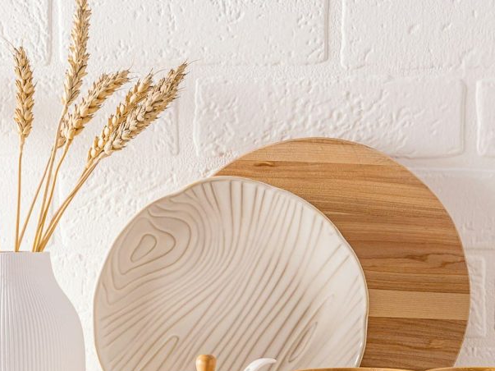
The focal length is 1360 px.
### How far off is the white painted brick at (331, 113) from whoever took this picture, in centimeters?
about 112.6 cm

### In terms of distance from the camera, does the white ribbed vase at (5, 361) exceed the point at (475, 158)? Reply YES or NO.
NO

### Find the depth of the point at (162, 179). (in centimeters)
about 112.4 cm

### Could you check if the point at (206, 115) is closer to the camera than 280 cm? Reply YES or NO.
YES

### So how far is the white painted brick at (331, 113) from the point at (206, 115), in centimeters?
about 10.3 cm

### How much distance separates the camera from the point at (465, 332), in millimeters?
about 1107 mm

